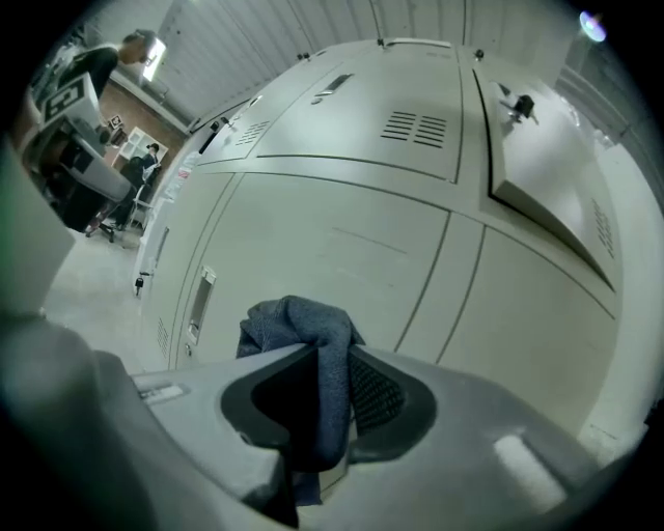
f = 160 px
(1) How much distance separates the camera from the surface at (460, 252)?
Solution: approx. 10 cm
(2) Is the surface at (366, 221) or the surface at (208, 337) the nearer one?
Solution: the surface at (366, 221)
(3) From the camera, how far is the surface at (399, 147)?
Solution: approx. 13 cm
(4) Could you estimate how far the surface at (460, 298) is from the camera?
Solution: approx. 9 cm
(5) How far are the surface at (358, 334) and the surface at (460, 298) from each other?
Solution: approx. 8 cm
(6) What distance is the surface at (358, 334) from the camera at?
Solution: approx. 10 cm
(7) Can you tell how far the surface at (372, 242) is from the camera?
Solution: approx. 12 cm
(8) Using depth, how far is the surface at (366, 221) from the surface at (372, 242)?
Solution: approx. 2 cm
